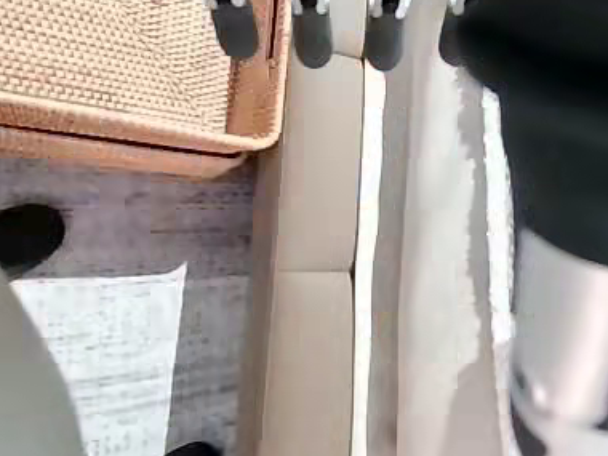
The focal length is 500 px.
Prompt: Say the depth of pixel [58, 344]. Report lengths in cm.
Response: 58.8cm.

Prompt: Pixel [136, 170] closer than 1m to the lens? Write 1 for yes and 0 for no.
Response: 1

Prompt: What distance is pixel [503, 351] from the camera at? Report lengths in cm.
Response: 36.1cm.

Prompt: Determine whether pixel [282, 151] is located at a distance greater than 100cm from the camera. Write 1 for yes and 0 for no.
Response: 0

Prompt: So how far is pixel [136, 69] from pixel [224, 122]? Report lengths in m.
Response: 0.107m.

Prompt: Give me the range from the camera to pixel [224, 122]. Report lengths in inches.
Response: 24.0in.

